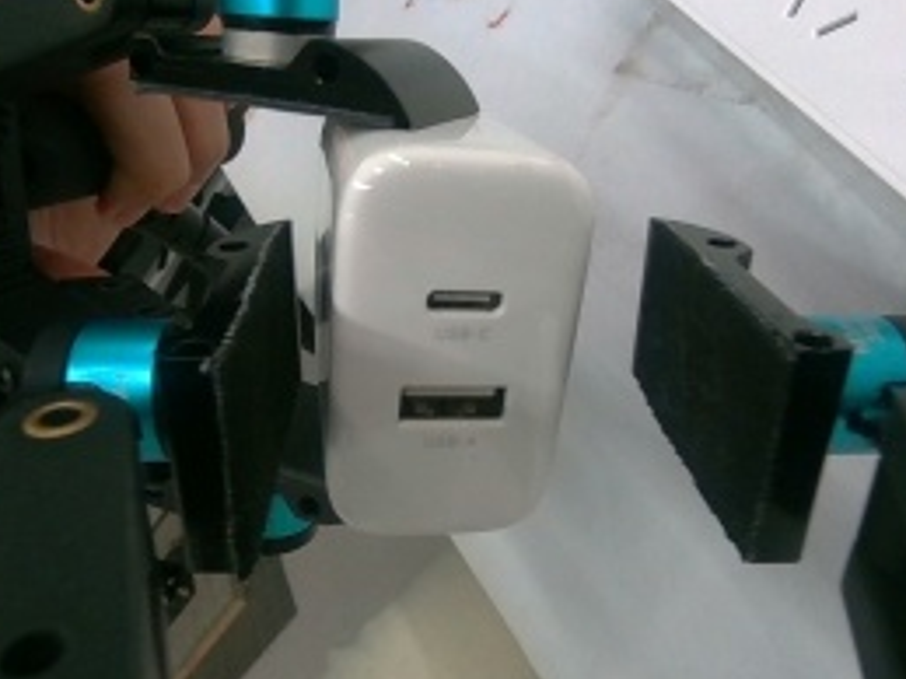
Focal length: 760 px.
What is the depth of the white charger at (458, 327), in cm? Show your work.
Actual span ≈ 2.8 cm
Opposite edges: (323, 327), (575, 327)
Apparent span = 575 - 323 = 252 px
Distance = focal length × actual span / apparent span = 760 × 2.8 / 252 = 8.4 cm
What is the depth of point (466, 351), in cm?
8.4
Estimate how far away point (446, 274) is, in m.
0.080
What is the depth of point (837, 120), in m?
0.143
